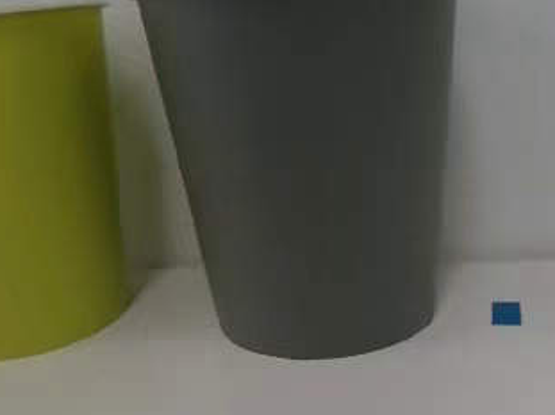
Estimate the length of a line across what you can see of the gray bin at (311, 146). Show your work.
True span: about 16.4 cm
Edge pixels: (184, 176), (444, 148)
Apparent span = sqrt((444 - 184)^2 + (176 - 148)^2) = 262 px
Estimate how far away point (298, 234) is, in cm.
41.4
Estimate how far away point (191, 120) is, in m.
0.41
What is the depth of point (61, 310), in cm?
50.0
